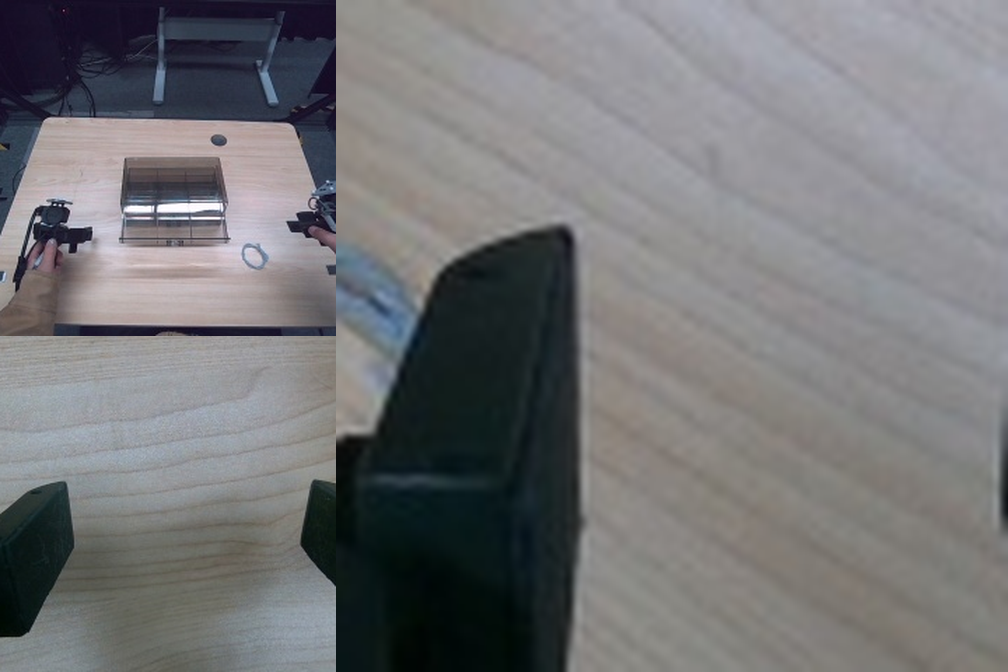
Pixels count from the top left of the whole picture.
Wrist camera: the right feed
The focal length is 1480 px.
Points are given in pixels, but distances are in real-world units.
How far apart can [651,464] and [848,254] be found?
4.3cm

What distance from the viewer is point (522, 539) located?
2.93 inches

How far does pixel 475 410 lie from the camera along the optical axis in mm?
80

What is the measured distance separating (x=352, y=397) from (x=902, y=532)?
8.2cm

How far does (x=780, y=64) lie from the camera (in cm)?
22.7

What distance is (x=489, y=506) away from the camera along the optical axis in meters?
0.073

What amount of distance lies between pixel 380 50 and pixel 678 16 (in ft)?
0.156

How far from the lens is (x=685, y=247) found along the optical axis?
221 millimetres

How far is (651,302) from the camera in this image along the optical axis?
0.721 feet

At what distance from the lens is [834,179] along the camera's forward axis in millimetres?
223

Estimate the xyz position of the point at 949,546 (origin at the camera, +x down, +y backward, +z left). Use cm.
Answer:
(2.9, -21.0, -3.9)

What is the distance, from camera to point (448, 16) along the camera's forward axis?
0.232 meters

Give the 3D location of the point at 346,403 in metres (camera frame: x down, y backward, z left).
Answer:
(0.010, -0.218, 0.048)

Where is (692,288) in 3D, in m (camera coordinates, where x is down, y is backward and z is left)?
(-0.007, -0.220, -0.003)

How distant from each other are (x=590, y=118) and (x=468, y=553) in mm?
159

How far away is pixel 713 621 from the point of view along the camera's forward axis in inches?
8.22
